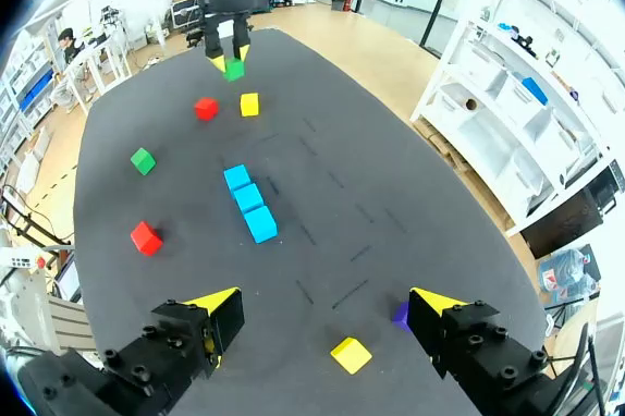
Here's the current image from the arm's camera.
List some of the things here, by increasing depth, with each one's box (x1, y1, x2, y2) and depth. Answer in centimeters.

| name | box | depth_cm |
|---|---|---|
| yellow cube | [331, 338, 372, 375] | 20.4 |
| red cube | [131, 221, 163, 256] | 21.6 |
| purple cube | [392, 301, 412, 332] | 24.5 |
| blue cube | [244, 206, 278, 244] | 25.6 |
| blue cube | [233, 184, 265, 213] | 26.9 |
| blue cube | [223, 164, 252, 193] | 27.8 |
| red cube | [195, 97, 219, 121] | 33.3 |
| yellow cube | [241, 93, 259, 117] | 35.3 |

